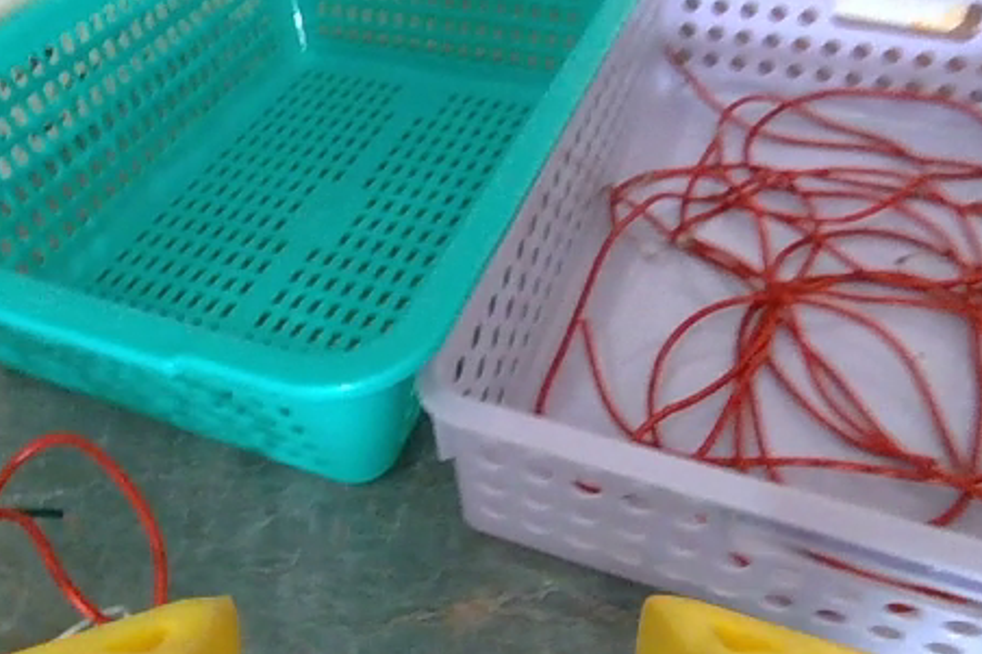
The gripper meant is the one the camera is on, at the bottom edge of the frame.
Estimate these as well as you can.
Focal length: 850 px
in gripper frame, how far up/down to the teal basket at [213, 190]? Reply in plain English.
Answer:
In the gripper's frame, the vertical correction needed to align with the teal basket at [213, 190] is 6.2 centimetres down.
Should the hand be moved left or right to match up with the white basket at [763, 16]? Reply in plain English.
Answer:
Going by the photo, right.
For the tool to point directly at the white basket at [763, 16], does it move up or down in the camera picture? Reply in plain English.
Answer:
Go up to aim at the white basket at [763, 16].
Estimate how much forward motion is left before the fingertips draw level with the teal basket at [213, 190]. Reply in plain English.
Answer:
36.2 centimetres.
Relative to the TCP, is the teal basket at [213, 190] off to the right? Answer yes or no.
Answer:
no
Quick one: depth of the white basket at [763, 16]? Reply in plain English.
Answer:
Close to 44.6 centimetres.
